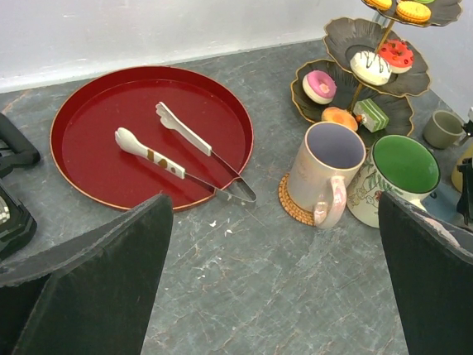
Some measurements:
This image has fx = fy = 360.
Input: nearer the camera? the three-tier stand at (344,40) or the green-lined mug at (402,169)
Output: green-lined mug
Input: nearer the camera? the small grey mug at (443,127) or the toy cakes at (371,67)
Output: toy cakes
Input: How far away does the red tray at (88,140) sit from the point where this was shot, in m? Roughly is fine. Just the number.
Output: 0.55
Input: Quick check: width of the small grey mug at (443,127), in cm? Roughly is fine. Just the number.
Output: 7
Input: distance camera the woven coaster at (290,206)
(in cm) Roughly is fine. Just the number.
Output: 55
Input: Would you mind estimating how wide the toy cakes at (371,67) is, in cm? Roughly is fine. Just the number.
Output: 7
